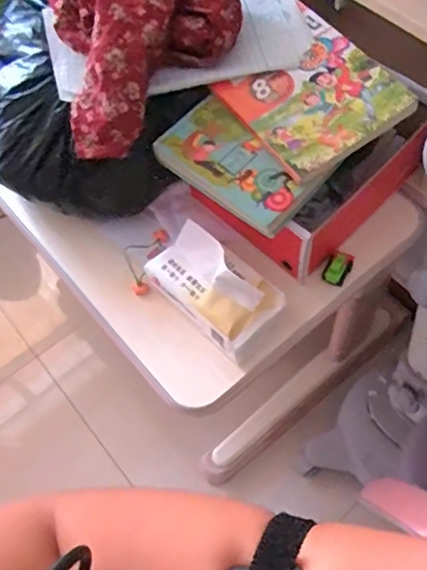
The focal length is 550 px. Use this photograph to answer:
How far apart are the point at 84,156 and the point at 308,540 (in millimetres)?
498

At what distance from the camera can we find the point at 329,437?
3.839ft

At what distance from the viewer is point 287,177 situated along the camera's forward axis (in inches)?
23.56

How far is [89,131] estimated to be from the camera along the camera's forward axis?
2.027ft

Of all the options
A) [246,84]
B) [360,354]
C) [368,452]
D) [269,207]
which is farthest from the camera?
[360,354]

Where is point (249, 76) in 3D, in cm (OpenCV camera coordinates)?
(4.3, -24.4, 64.5)

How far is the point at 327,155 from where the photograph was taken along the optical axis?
582 mm

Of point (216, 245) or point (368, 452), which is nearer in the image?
point (216, 245)

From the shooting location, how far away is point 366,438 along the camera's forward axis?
1.122m

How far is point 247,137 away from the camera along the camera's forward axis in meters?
0.622

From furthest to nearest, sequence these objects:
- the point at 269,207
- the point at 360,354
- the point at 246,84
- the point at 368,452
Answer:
the point at 360,354 → the point at 368,452 → the point at 246,84 → the point at 269,207

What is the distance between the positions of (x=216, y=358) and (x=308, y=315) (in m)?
0.129

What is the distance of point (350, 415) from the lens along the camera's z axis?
1162mm

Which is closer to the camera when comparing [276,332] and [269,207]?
[269,207]

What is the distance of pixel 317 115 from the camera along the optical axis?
0.606m

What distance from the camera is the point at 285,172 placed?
1.938 feet

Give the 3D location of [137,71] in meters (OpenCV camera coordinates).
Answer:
(-0.080, -0.228, 0.593)

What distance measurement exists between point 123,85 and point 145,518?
1.517 ft

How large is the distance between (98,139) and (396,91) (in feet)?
1.111

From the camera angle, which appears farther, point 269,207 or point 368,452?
point 368,452

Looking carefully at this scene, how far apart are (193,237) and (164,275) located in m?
0.057

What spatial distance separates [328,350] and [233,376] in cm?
62.8

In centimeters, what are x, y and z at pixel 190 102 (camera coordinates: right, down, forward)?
(-2.6, -21.6, 65.4)
